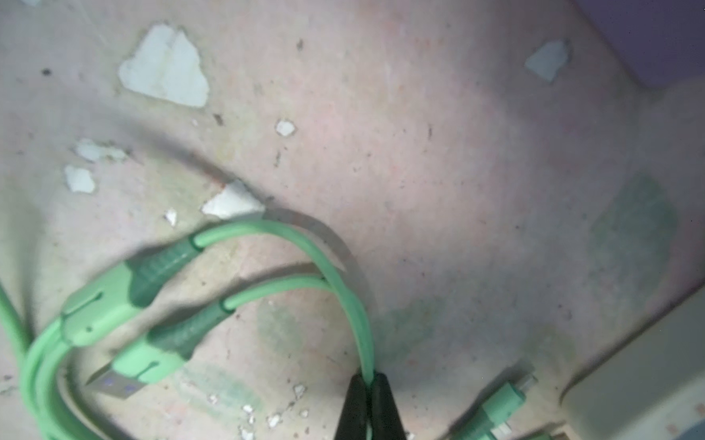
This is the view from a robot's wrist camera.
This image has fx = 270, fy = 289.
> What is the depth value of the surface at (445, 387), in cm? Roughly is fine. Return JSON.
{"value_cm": 9}
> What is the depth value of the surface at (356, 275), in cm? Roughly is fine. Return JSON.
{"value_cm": 9}
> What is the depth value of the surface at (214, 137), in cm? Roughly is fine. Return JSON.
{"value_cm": 8}
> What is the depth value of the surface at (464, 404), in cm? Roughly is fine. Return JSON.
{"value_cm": 10}
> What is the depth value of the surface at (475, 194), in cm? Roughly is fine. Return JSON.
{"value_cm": 8}
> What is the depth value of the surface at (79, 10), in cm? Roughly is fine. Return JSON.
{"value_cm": 7}
